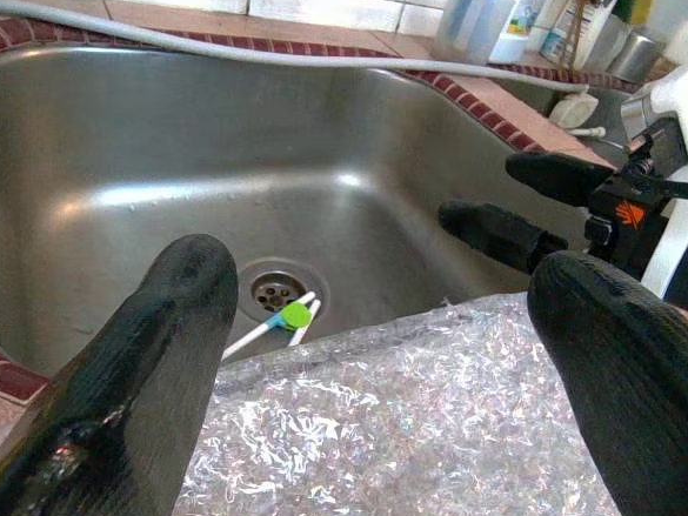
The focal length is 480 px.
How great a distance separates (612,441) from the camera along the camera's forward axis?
0.073m

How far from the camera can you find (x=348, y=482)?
0.431 ft

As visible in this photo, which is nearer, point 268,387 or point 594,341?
point 594,341

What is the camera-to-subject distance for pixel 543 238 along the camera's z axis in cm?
23.7

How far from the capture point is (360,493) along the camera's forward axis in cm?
13.0

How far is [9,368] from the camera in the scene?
15.6 centimetres

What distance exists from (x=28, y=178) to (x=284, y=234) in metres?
0.225

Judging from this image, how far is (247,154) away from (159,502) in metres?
0.451

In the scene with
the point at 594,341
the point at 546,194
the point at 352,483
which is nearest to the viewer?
the point at 594,341

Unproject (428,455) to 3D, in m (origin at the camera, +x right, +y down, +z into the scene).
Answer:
(0.025, 0.059, 0.142)

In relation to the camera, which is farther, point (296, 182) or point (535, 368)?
point (296, 182)

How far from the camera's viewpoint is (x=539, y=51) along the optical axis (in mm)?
713

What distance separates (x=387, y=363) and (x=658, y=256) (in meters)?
0.138

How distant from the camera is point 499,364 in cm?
17.3

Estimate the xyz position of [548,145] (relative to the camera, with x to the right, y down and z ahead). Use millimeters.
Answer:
(189, -104, 431)

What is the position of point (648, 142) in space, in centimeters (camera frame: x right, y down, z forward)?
(12.0, -4.5, 18.2)

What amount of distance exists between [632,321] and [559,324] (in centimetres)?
2.0

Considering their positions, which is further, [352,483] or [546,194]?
[546,194]

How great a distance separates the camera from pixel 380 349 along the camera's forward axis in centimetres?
16.6

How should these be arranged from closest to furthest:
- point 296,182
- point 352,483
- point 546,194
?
point 352,483 → point 546,194 → point 296,182

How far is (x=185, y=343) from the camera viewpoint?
7.5 centimetres

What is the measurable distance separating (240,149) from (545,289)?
43.1 cm

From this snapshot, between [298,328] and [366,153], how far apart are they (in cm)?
23.6
